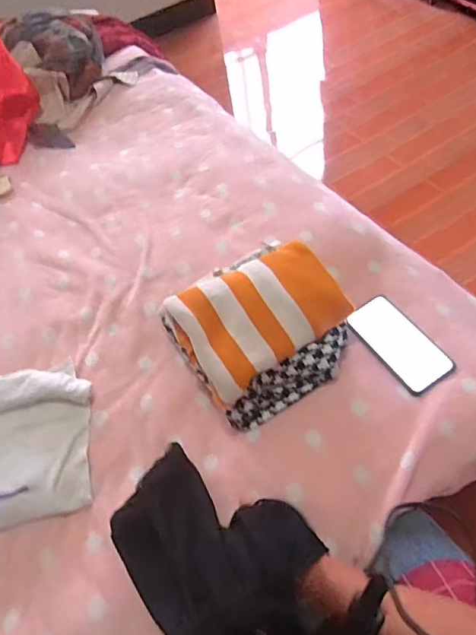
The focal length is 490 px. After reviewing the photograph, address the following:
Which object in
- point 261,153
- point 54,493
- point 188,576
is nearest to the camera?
point 188,576

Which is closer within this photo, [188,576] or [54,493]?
[188,576]

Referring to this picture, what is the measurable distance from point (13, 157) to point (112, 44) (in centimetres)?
55.3

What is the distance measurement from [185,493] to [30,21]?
1.16 meters

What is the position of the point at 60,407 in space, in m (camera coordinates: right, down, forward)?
(-0.254, 0.130, 0.717)

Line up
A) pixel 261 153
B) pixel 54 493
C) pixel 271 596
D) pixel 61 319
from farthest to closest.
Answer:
pixel 261 153 > pixel 61 319 > pixel 54 493 > pixel 271 596

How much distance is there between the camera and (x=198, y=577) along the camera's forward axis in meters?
0.54

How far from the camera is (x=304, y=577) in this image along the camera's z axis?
505 mm

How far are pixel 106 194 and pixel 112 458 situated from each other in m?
0.53

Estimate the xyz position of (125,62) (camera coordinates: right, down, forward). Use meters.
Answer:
(-0.290, -0.662, 1.297)

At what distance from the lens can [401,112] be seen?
185.8cm

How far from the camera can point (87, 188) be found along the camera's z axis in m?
1.01

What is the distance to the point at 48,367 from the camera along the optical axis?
0.77 m

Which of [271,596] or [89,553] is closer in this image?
[271,596]

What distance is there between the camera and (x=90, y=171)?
1.04 meters

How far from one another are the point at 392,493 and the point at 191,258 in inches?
19.14

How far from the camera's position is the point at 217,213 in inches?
35.54

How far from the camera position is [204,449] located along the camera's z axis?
69.9 centimetres

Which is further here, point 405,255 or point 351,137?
point 351,137

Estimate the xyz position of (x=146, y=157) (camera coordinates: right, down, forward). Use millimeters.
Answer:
(-189, -331, 1033)

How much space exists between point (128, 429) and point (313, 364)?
28.5 centimetres

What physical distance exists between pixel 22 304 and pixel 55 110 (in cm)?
56.7

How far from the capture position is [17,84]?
113.4 centimetres
